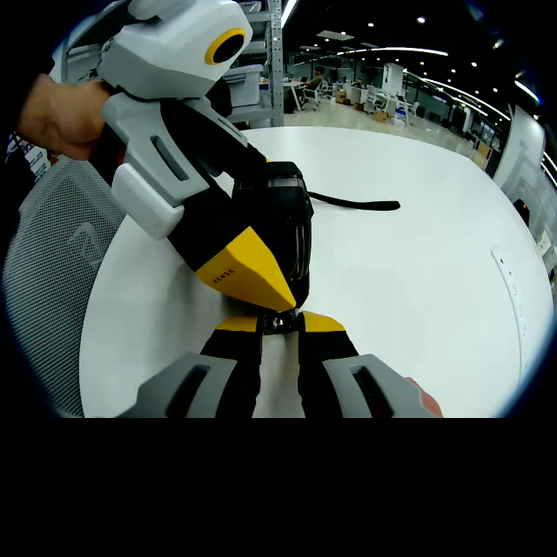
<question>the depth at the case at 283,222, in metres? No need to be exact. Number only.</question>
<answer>0.09</answer>
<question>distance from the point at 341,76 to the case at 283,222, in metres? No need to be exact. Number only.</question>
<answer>6.21</answer>
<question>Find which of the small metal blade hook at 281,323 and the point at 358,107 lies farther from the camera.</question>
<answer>point at 358,107</answer>
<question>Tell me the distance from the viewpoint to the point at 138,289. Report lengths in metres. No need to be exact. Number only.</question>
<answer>0.14</answer>
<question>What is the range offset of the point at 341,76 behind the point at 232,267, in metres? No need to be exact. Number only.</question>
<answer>4.00</answer>
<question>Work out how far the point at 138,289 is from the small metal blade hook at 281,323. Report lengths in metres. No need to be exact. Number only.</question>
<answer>0.15</answer>
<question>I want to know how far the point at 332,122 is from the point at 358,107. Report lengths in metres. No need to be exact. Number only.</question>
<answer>1.73</answer>
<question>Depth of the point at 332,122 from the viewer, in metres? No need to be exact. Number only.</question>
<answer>2.91</answer>
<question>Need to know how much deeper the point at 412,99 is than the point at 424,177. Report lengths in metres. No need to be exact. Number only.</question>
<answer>3.07</answer>
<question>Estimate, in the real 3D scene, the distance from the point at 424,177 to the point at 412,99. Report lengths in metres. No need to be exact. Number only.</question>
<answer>5.73</answer>
